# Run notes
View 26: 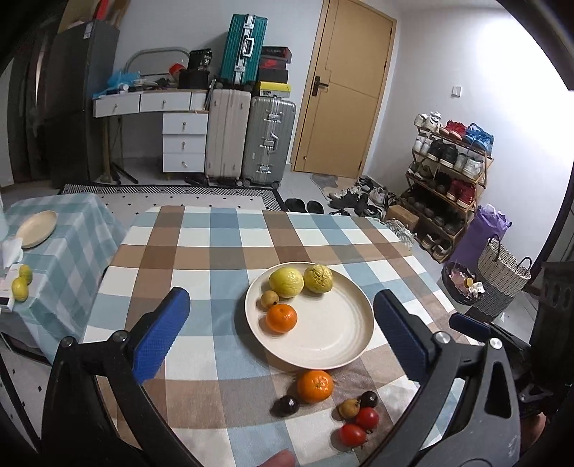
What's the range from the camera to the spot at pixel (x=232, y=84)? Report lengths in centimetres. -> About 137.9 cm
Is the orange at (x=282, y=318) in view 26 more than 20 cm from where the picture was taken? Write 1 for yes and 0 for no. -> 1
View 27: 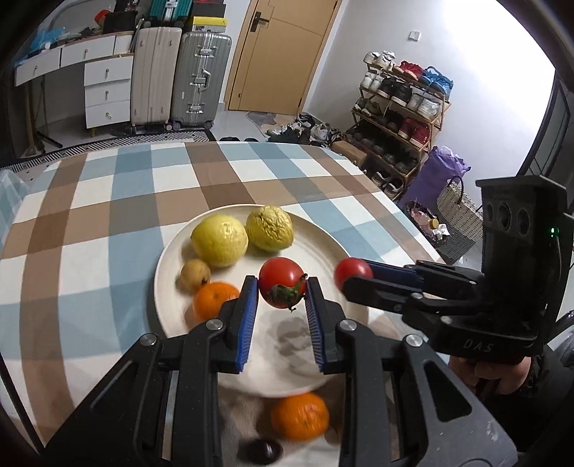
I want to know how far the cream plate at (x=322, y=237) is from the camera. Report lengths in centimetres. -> About 25.5 cm
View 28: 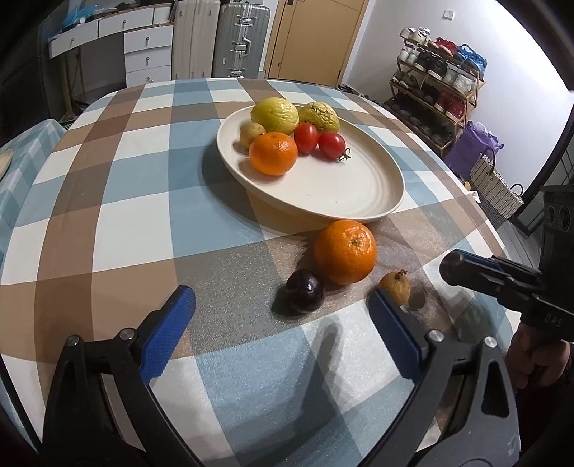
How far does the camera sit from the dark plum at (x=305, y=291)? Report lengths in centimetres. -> About 11.8 cm
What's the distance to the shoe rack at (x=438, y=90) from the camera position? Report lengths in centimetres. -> About 108.5 cm
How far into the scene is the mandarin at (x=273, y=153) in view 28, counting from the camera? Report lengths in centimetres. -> About 17.5 cm
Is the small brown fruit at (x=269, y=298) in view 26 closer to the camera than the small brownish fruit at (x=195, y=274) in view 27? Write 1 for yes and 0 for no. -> 0
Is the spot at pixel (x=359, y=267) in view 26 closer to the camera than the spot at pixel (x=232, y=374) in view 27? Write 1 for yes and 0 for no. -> 0
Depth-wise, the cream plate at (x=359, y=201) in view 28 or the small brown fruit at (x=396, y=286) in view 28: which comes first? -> The small brown fruit
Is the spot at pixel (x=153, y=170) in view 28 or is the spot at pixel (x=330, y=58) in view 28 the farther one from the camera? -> The spot at pixel (x=330, y=58) in view 28
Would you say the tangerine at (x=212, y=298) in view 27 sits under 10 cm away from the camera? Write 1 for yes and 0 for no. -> 0
